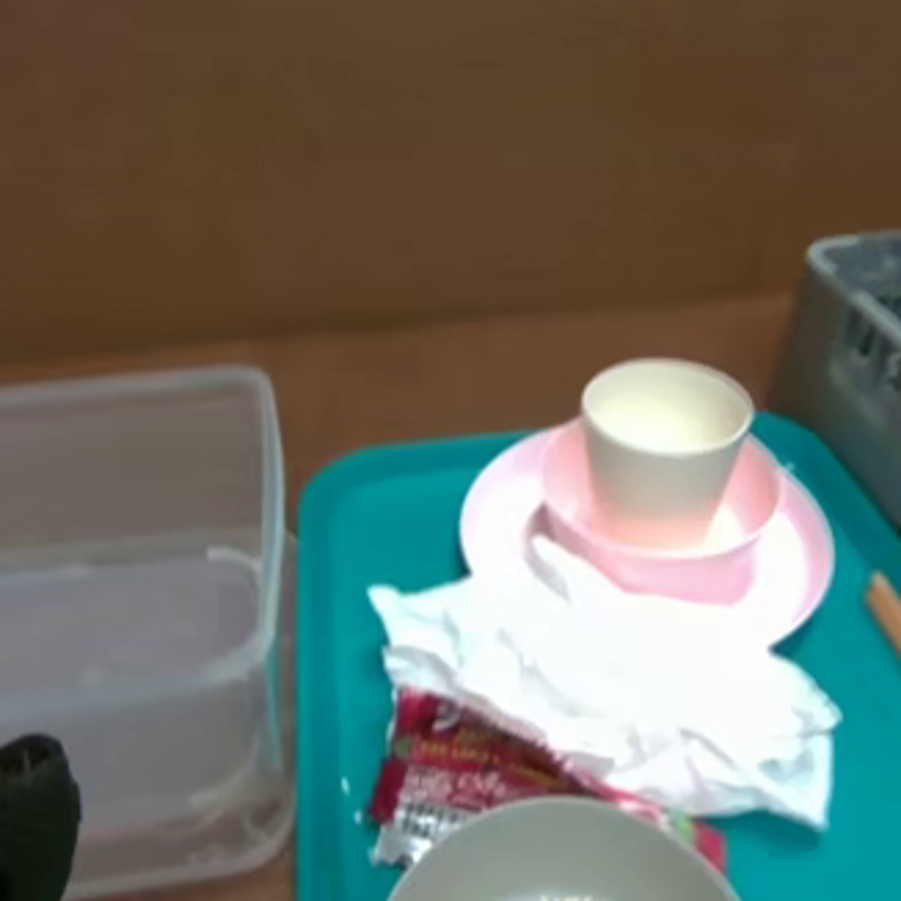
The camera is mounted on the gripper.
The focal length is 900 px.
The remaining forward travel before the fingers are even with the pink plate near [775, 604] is 279 mm.
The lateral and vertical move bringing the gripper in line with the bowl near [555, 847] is 17 mm to the right and 186 mm down.
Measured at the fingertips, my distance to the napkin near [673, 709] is 272 mm.
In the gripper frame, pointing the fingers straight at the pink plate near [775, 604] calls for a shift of 126 mm to the right and 171 mm down.
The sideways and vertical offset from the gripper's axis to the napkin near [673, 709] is 66 mm to the right and 168 mm down.
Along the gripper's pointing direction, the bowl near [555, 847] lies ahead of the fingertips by 153 mm.
